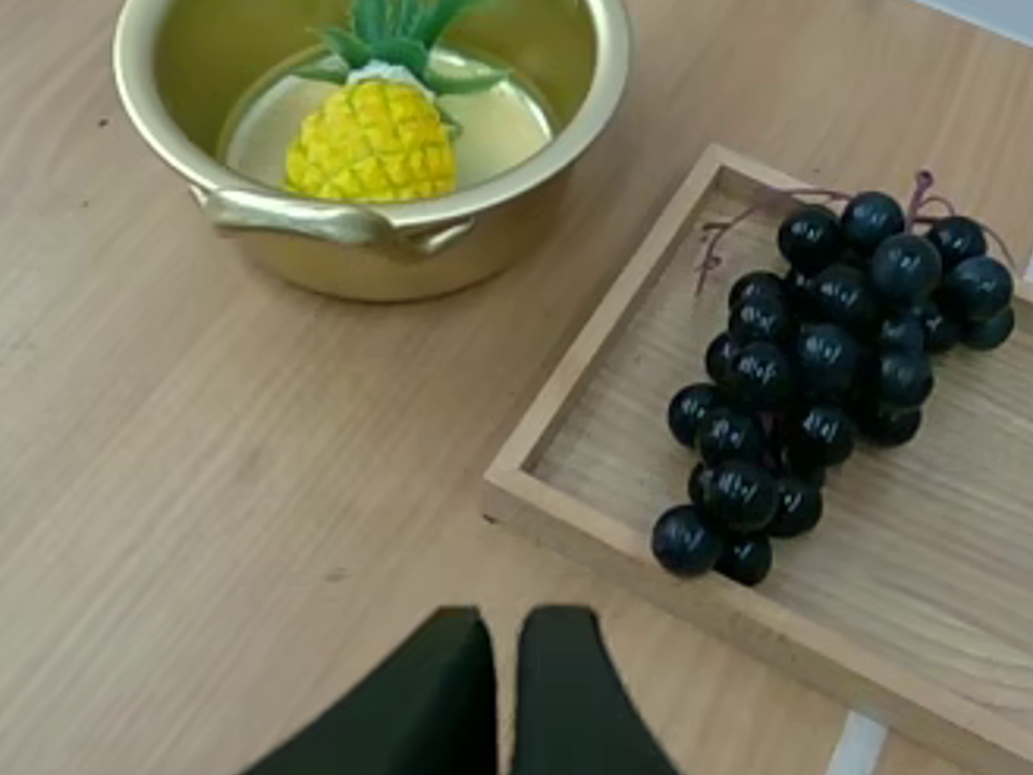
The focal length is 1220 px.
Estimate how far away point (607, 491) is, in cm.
38.3
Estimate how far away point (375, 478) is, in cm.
38.8
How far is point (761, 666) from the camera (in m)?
0.36
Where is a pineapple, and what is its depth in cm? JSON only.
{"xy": [372, 142], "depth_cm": 39.4}
